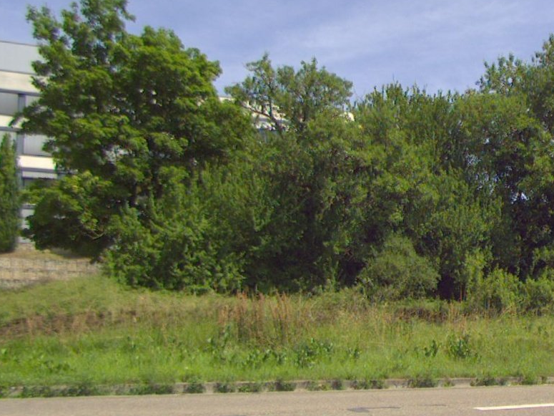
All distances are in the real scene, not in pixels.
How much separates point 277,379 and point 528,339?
7.24m

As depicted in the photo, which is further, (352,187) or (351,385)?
(352,187)

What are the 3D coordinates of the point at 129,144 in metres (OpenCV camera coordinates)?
(-5.96, -2.45, 32.54)

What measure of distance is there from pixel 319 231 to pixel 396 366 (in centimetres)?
1471

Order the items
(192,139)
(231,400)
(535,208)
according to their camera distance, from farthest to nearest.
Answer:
1. (192,139)
2. (535,208)
3. (231,400)

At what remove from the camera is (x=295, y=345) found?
13.1 m

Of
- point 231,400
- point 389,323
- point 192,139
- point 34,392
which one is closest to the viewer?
point 231,400

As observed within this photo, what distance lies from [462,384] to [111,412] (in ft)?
19.2

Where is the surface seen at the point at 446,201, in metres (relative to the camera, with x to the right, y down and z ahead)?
(6.87, -0.34, 28.47)

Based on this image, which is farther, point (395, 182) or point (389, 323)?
point (395, 182)

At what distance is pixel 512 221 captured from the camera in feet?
94.9

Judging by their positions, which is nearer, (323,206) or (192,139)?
(323,206)

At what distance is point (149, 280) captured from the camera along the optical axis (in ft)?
89.6

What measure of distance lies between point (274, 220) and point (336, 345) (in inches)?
520

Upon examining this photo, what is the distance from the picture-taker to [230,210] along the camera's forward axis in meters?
27.6

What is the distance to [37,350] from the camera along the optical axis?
43.9 ft

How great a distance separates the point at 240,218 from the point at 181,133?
6565mm

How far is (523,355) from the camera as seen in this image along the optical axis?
1488cm

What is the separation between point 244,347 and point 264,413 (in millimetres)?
5367

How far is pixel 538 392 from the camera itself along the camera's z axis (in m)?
10.6

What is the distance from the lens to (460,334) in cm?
1573

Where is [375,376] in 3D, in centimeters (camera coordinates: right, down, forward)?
(169, 283, 1217)

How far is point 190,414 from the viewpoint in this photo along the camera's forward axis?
9.12 meters
